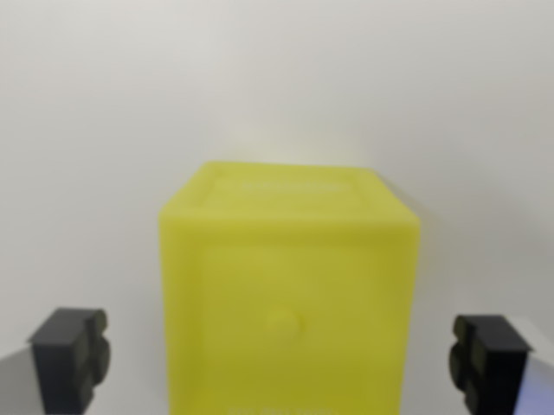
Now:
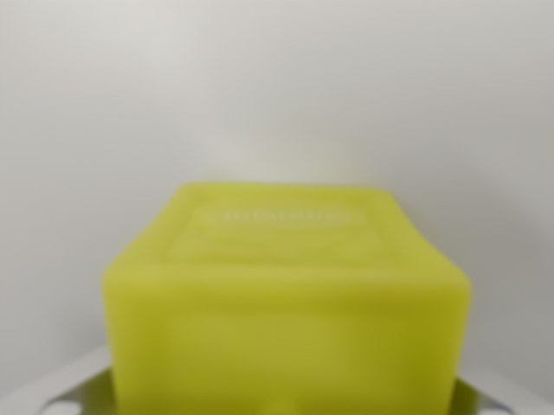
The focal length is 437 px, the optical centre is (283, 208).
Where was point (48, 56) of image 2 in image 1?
[89, 60]
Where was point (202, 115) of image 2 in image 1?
[216, 108]
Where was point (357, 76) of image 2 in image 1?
[345, 75]
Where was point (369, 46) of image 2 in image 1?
[354, 50]
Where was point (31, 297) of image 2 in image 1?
[70, 264]
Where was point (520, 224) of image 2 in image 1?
[483, 199]
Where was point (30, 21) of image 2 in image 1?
[74, 30]
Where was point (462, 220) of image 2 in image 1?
[435, 195]
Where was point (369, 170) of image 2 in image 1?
[356, 154]
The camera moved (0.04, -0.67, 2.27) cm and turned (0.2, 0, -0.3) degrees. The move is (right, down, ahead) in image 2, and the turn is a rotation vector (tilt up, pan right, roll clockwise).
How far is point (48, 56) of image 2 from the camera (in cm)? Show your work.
Match in image 1: (89, 60)
Lens distortion: small
With the camera's turn undone = (89, 60) rotated by (-0.2, 0, 0.3) degrees = (90, 61)
Parallax in x = 90 − 48 = 42 px
Pixels from centre = 90 − 283 = -193 px
Depth = (focal length × move right − pixels from centre × move ahead) / parallax = (437 × 0.04 − (-193) × 2.27) / 42 = (17.48 − (-438.11)) / 42 = 455.59 / 42 = 10.8 cm
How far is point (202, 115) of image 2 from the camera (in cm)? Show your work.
Match in image 1: (216, 108)
Lens distortion: small
With the camera's turn undone = (216, 108) rotated by (-0.2, 0, 0.3) degrees = (217, 109)
Parallax in x = 217 − 202 = 15 px
Pixels from centre = 217 − 283 = -66 px
Depth = (focal length × move right − pixels from centre × move ahead) / parallax = (437 × 0.04 − (-66) × 2.27) / 15 = (17.48 − (-149.82)) / 15 = 167.3 / 15 = 11.2 cm
